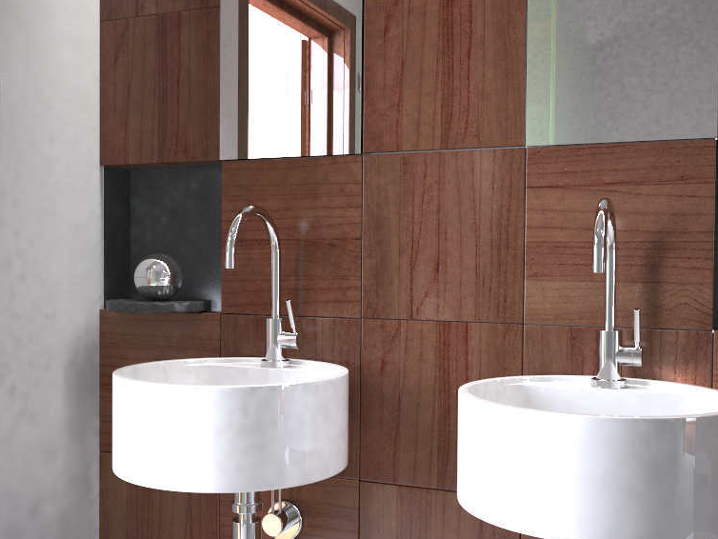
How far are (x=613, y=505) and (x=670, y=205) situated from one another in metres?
0.58

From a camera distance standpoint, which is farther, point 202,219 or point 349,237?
point 202,219

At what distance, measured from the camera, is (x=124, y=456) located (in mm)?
1375

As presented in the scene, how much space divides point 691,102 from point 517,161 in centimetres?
30

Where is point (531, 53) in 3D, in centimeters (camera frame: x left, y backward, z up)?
(-31, -151, 38)

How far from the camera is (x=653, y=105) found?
1430mm

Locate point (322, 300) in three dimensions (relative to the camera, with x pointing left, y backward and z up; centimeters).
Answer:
(7, -167, -6)

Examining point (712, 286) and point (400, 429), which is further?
point (400, 429)

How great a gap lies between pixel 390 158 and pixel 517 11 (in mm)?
348

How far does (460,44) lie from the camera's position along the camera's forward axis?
1561mm

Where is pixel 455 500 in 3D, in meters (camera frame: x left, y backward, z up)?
(-0.18, -1.57, -0.43)

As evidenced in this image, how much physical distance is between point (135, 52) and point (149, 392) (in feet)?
2.79

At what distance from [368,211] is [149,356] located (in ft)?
1.95

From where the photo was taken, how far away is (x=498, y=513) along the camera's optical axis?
3.76 ft

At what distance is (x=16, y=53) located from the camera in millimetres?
1653

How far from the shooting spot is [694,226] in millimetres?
1410

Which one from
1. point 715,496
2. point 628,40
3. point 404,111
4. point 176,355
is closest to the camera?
point 715,496

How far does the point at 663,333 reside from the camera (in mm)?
1427

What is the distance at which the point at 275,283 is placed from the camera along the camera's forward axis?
5.40 feet

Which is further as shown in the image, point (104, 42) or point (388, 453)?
point (104, 42)

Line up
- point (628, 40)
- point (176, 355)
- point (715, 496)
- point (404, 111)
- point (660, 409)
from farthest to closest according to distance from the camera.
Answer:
point (176, 355), point (404, 111), point (628, 40), point (660, 409), point (715, 496)

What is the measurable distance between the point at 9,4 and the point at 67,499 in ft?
3.32

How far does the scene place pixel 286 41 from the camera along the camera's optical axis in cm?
169
